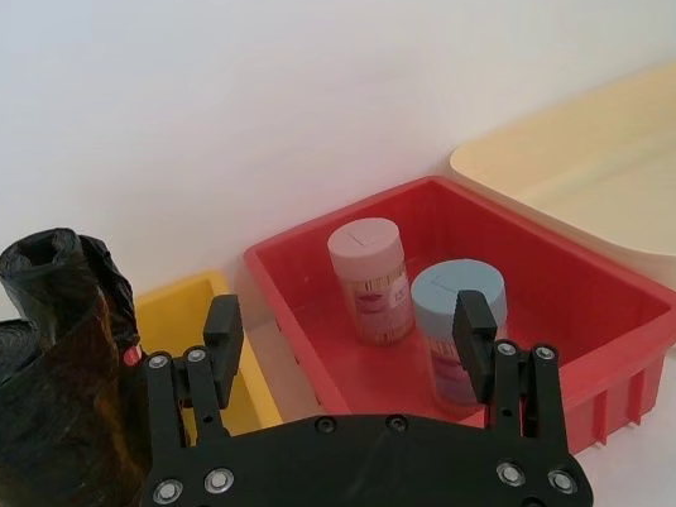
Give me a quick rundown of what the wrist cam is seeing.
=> A black gripper is open in front of a red bin holding two small lidded containers, one with a pink lid and one with a blue lid. To the left are rolled black plastic and a yellow bin, and a cream tray or tub sits at the upper right. The background is a plain pale wall.
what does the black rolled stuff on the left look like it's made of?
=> It looks like thin, shiny plastic film.
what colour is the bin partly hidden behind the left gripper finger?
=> Yellow
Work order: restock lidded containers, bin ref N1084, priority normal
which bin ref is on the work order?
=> The bin ref is N1084.
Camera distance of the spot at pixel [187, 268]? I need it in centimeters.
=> It's about 40.1 cm away.
